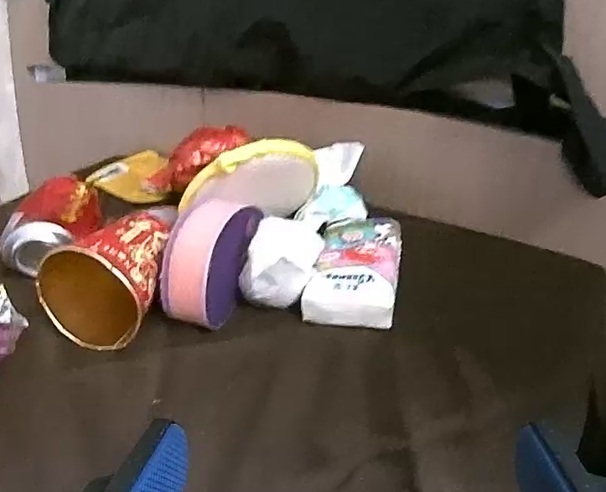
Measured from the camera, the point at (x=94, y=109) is 676 millimetres away.
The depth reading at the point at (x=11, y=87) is 794 millimetres.
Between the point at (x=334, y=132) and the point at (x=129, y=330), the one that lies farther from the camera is the point at (x=334, y=132).
